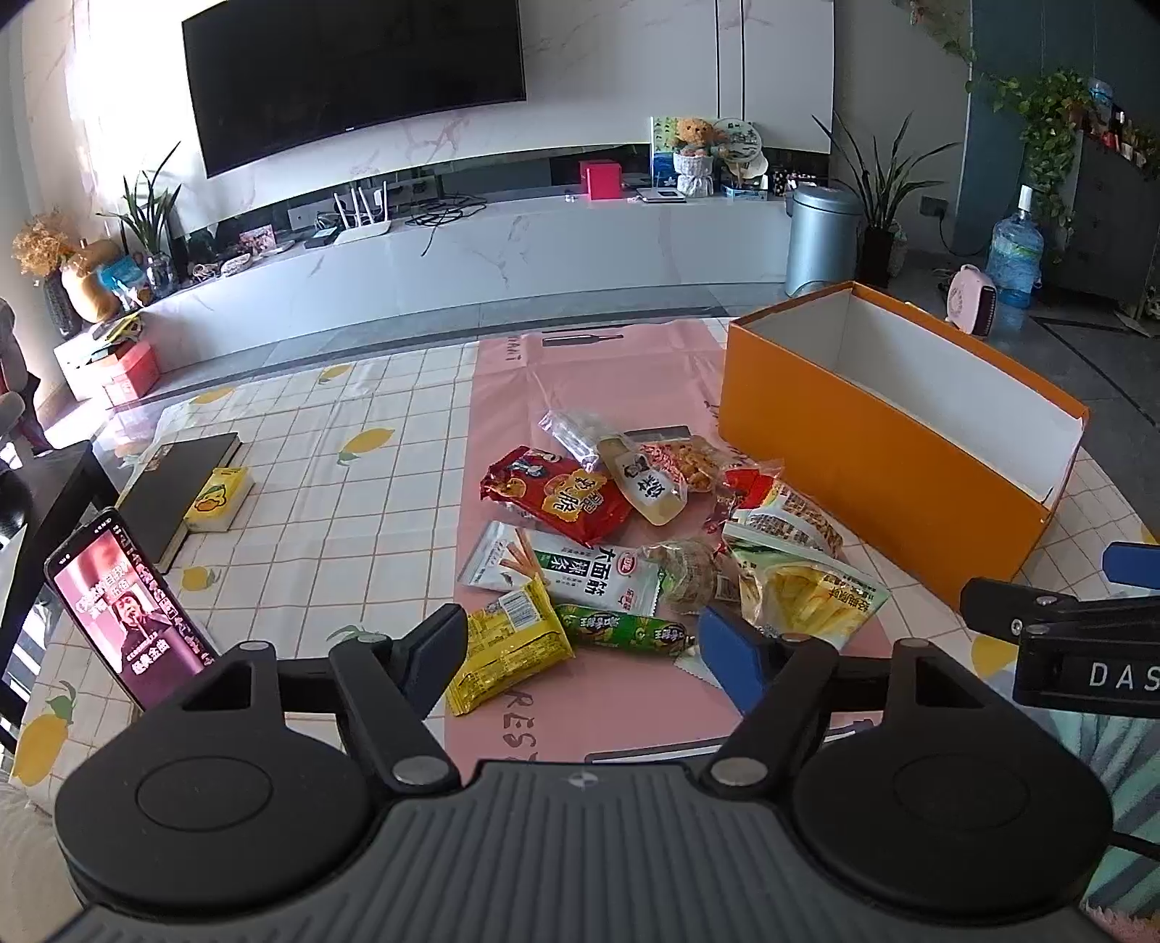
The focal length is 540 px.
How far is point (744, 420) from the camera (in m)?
0.439
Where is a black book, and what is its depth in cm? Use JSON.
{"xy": [182, 479], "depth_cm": 46.0}
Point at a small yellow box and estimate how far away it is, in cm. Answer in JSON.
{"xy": [214, 497], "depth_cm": 42.8}
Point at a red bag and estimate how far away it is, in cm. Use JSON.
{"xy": [552, 494], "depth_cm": 39.3}
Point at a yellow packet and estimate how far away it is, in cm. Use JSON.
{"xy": [508, 643], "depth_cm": 31.5}
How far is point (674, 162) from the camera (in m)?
1.612
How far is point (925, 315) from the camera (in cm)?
43.0
